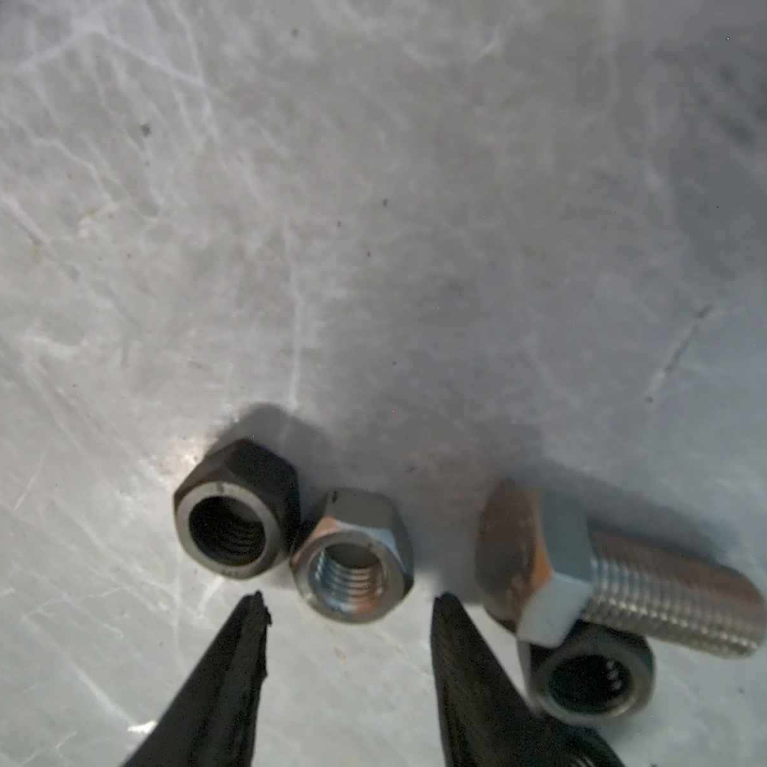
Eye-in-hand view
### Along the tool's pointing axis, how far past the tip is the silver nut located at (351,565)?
About 0.3 inches along the axis.

